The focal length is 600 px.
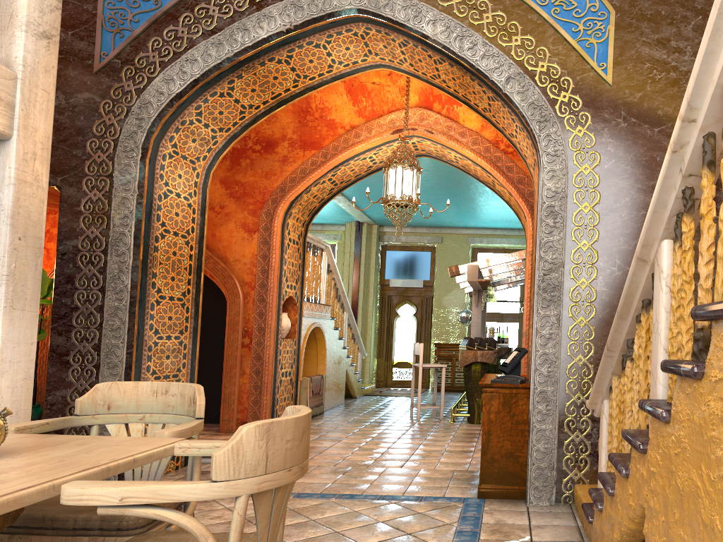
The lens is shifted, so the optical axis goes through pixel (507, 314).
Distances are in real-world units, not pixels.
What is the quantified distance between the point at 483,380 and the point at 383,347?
11117 mm

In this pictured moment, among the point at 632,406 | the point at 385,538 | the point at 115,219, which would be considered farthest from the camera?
the point at 115,219

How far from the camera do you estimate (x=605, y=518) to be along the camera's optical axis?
3657 millimetres

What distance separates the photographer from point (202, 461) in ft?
7.75

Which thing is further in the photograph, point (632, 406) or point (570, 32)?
point (570, 32)

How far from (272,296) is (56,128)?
3491mm

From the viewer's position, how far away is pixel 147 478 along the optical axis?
120 inches

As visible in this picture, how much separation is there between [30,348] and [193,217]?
3.12 metres

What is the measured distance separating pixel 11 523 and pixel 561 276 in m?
4.02

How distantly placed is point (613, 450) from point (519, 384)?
165 centimetres

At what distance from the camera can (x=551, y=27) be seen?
217 inches

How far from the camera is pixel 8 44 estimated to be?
10.9 ft

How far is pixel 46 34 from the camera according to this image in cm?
349

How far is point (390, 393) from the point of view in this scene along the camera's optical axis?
14.9 m

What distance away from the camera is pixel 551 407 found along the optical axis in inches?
207

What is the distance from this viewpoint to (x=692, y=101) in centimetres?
220

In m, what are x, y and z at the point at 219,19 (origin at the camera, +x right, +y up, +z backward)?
(-2.68, 2.71, -5.52)

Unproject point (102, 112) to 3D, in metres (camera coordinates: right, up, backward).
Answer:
(-3.71, 1.83, -5.47)

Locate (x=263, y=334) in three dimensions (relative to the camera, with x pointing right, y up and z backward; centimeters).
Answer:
(-347, -29, -858)

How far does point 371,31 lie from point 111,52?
2331 millimetres

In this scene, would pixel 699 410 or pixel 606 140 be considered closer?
pixel 699 410

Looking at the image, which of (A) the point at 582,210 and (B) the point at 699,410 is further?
(A) the point at 582,210

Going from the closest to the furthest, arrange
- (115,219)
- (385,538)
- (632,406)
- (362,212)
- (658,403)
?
(658,403)
(632,406)
(385,538)
(115,219)
(362,212)
